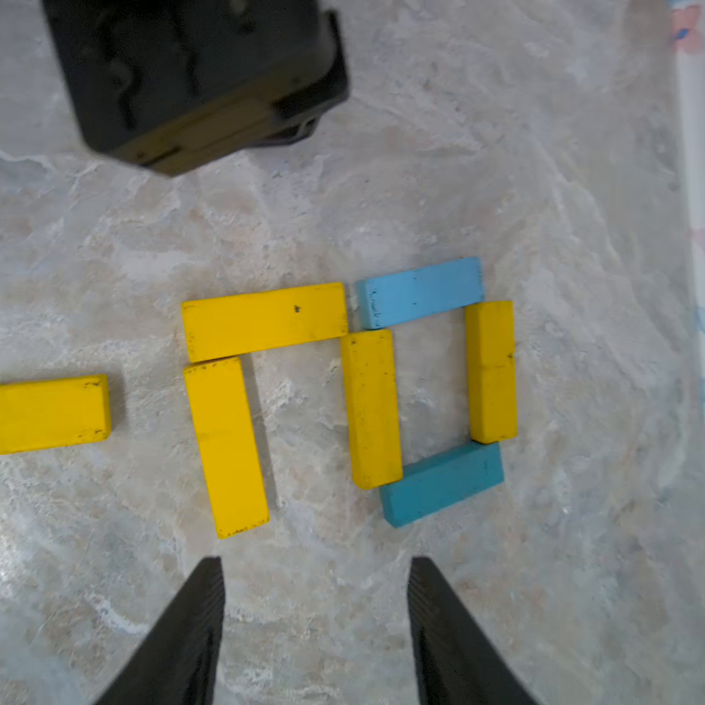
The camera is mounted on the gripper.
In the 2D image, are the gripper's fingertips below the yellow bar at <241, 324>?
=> yes
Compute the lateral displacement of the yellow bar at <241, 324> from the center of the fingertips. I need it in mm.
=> left 45
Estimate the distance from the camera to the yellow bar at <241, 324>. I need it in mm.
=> 215
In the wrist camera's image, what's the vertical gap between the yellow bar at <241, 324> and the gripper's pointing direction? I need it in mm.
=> up 5
